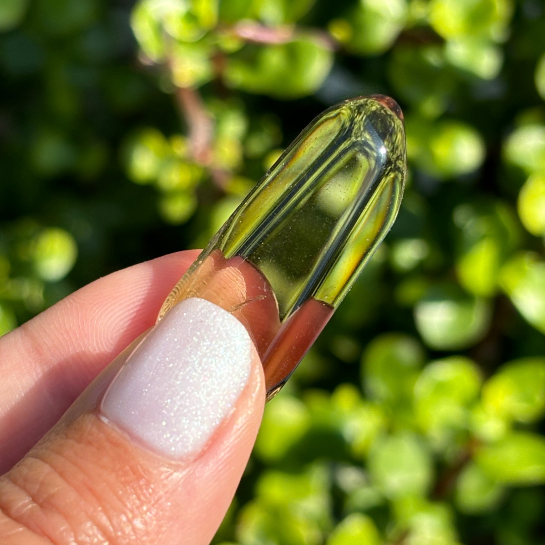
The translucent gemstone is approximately 1.5 cm in width.
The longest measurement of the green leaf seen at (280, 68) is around 1.5 cm.
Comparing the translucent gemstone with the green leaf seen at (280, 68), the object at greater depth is the green leaf.
